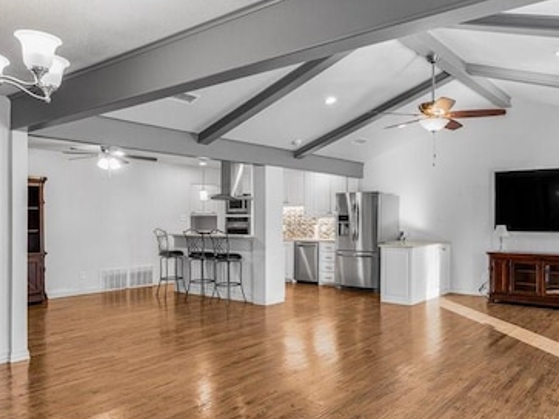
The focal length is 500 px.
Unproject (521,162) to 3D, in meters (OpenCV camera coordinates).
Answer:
(3.99, -0.77, 8.00)

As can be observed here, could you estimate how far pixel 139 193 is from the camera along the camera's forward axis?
1063 centimetres

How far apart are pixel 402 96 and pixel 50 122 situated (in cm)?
465

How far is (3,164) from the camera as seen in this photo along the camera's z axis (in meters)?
5.16

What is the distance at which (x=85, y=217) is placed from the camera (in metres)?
9.78

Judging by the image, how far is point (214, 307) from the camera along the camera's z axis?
7.92 meters

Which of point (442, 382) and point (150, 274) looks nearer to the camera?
point (442, 382)

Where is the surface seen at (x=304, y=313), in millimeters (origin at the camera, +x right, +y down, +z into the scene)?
(375, 1516, 7306)

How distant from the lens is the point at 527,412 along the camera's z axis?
3.42m

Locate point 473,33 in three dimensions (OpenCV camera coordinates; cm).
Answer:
(189, -171, 478)

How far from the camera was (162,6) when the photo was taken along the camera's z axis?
2984 millimetres

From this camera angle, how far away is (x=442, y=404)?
11.9ft

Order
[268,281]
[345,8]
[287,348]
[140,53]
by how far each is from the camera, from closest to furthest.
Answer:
1. [345,8]
2. [140,53]
3. [287,348]
4. [268,281]

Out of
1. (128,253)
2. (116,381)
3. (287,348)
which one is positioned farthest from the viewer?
(128,253)

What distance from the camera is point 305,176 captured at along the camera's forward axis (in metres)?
10.7

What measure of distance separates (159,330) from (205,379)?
2181mm

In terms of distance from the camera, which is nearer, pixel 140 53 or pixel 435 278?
pixel 140 53

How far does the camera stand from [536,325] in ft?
20.1

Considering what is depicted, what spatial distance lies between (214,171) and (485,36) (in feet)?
25.7

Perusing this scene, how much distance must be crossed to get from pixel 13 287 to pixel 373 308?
187 inches

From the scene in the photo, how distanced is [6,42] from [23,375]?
9.36 ft

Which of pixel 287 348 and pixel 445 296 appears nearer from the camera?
pixel 287 348

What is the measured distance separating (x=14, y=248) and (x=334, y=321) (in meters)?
3.83
